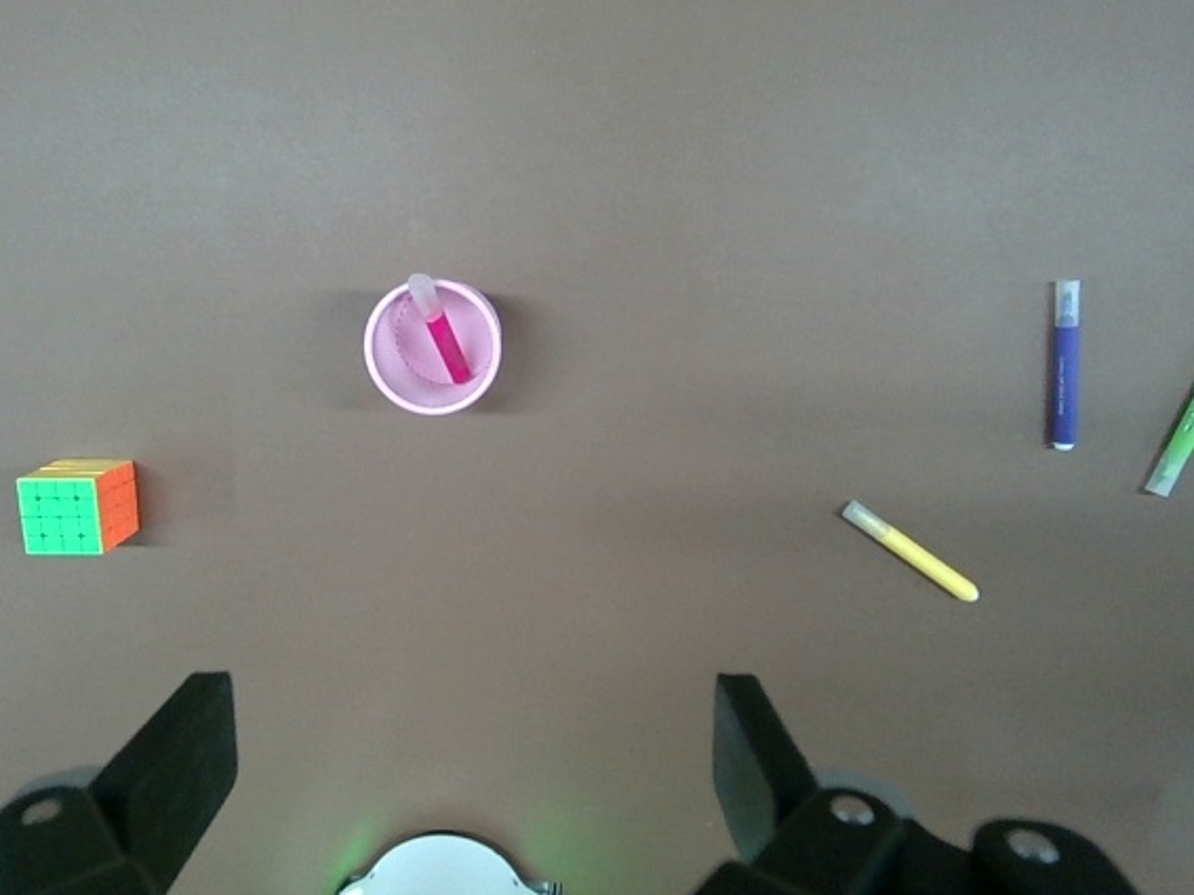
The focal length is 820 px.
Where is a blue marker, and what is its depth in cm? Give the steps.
Pixel: (1070, 287)
Edges: (1063, 449), (1068, 281)
Span in pixels = sqrt((1068 - 1063)^2 + (449 - 281)^2) = 168 px
True span ≈ 13.0 cm
Depth = focal length * true span / span in pixels = 820 * 13.0 / 168 = 63.5 cm
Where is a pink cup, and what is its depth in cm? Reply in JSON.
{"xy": [405, 365], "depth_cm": 61.7}
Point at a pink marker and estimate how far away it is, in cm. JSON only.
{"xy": [420, 283], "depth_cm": 51.5}
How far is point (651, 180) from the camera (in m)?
0.607
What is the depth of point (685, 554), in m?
0.662
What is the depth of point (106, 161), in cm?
61.0
